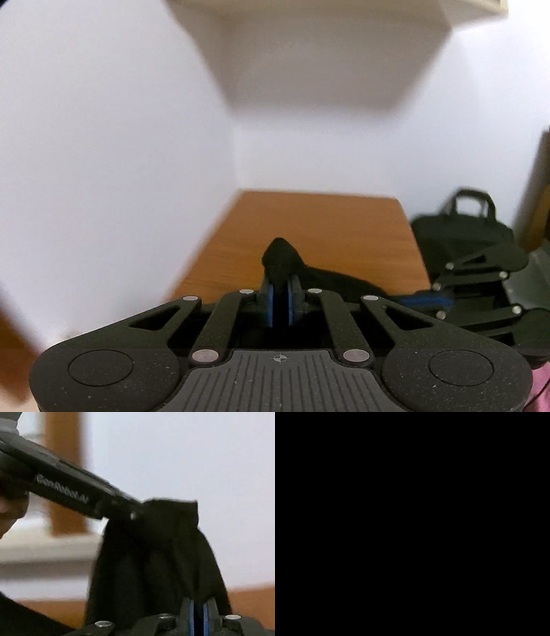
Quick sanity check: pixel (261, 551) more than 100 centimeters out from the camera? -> No
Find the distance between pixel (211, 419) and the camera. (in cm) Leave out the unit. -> 54.6
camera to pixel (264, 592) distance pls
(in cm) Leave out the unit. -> 55.6
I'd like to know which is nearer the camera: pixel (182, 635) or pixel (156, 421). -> pixel (182, 635)
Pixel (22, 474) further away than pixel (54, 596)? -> No
